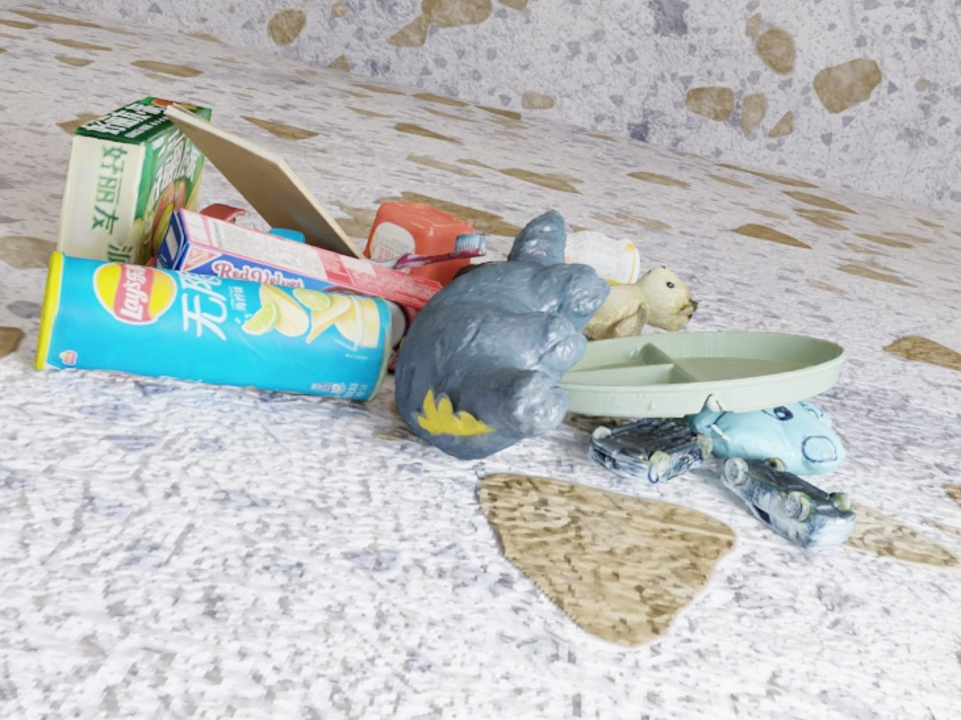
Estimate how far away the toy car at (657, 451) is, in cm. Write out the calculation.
Edges: (589, 451), (711, 451)
True size across the view ≈ 7.8 cm
Size in pixels = 711 − 589 = 122 px
Focal length ≈ 1210 px
Depth = focal length × true size / size in pixels = 1210 × 7.8 / 122 = 77.4 cm
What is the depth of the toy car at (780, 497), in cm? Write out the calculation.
Edges: (721, 477), (852, 532)
True size across the view ≈ 8.7 cm
Size in pixels = √((852 − 721)² + (532 − 477)²) = 142 px
Depth = focal length × true size / size in pixels = 1210 × 8.7 / 142 = 74.1 cm
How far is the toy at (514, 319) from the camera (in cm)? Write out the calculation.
Edges: (409, 429), (605, 281)
True size across the view ≈ 15.3 cm
Size in pixels = √((605 − 409)² + (429 − 281)²) = 246 px
Depth = focal length × true size / size in pixels = 1210 × 15.3 / 246 = 75.3 cm
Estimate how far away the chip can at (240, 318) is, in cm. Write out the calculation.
Edges: (42, 307), (391, 356)
True size across the view ≈ 22.0 cm
Size in pixels = √((391 − 42)² + (356 − 307)²) = 352 px
Depth = focal length × true size / size in pixels = 1210 × 22.0 / 352 = 75.6 cm
